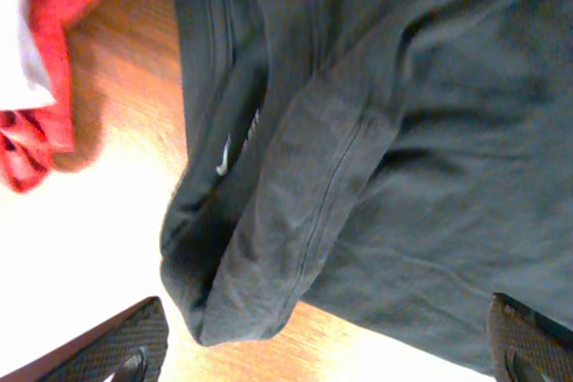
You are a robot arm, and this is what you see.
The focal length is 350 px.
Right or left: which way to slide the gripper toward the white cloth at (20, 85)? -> For the white cloth at (20, 85), it's left.
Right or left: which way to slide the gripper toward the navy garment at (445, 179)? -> For the navy garment at (445, 179), it's right.
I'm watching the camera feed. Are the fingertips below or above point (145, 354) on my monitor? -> The fingertips appear above point (145, 354) in the photo.
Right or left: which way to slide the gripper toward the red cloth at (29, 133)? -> For the red cloth at (29, 133), it's left.
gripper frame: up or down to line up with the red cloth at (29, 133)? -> Move the gripper up.
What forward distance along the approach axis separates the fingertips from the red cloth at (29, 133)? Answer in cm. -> Approximately 7.9 cm.
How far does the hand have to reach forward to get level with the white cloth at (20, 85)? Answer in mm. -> 54 mm.
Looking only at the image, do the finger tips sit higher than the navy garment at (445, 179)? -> No.
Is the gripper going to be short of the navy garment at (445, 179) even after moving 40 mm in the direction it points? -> Yes
